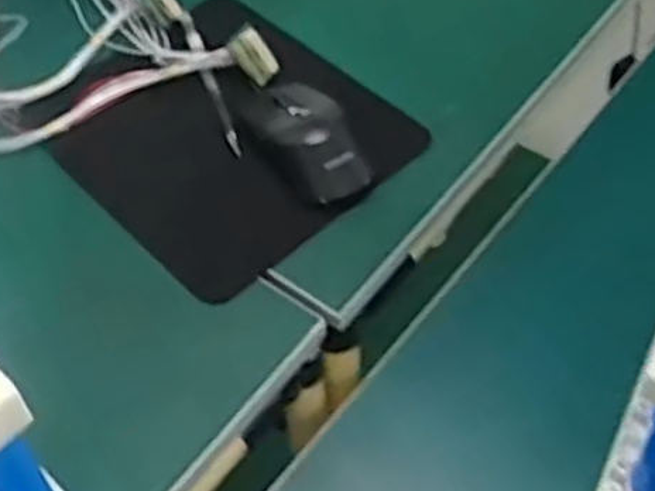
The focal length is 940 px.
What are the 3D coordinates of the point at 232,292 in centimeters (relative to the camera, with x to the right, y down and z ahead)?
(-5.9, 2.8, 58.1)

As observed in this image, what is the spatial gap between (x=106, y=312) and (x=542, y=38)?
0.605 m

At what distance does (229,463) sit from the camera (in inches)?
21.15

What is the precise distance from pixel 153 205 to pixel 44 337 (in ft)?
0.350

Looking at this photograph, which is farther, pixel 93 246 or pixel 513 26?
pixel 513 26

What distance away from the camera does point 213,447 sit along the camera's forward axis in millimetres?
534

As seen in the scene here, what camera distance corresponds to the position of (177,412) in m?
0.557

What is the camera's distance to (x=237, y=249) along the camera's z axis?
0.589 meters

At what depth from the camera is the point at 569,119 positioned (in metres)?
1.165

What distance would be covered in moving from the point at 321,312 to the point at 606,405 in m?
0.182

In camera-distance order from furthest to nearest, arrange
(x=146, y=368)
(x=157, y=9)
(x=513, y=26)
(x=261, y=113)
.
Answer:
(x=513, y=26) → (x=157, y=9) → (x=261, y=113) → (x=146, y=368)

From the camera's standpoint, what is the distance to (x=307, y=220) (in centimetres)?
61.1

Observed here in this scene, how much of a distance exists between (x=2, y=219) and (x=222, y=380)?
0.195 meters

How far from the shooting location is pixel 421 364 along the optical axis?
1.995 ft

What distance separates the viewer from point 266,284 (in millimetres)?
579

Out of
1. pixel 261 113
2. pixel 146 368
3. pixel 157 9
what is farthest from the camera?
pixel 157 9

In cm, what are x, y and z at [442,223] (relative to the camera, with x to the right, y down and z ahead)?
(7.6, -1.5, 62.6)

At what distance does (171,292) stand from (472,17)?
588 millimetres

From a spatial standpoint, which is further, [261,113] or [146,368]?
[261,113]

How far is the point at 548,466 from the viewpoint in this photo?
0.574 metres

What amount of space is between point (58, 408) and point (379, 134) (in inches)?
10.66

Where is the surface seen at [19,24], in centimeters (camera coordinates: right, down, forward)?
(-24.4, -17.4, 72.1)

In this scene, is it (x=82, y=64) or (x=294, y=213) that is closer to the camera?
(x=294, y=213)
